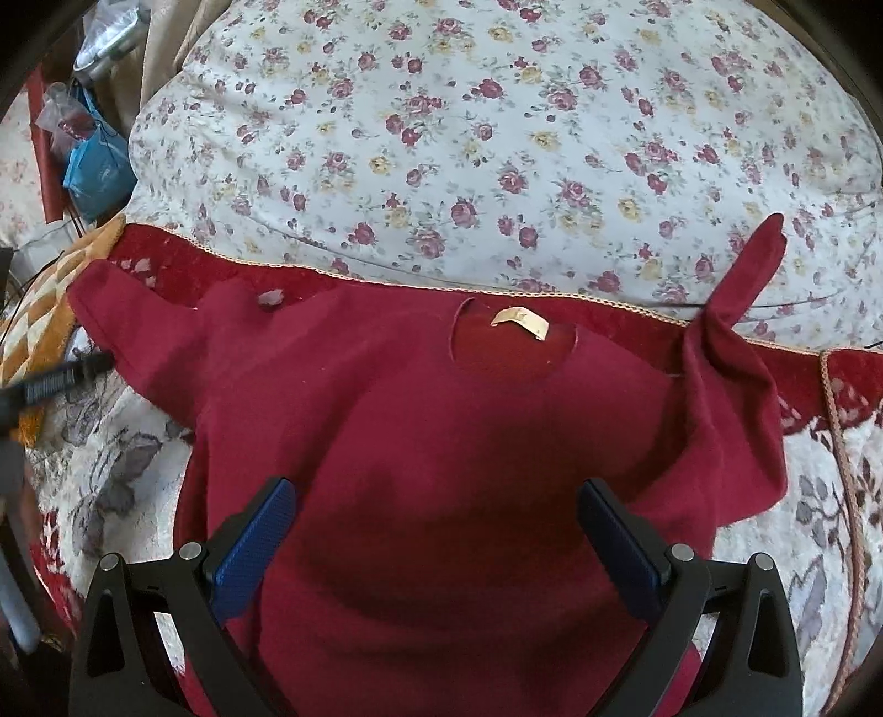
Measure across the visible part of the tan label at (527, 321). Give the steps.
Actual size ~ 4.6 cm
Opposite edges: (496, 313), (548, 328)
Size in the image = sqrt((548 - 496)**2 + (328 - 313)**2) = 54 px
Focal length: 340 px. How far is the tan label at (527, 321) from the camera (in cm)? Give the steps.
Distance = focal length * actual size / size in the image = 340 * 4.6 / 54 = 29.0 cm
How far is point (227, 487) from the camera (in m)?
0.16
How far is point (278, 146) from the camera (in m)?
0.33
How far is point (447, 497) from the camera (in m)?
0.17
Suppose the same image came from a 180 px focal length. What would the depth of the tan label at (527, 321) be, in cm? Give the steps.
Distance = focal length * actual size / size in the image = 180 * 4.6 / 54 = 15.3 cm
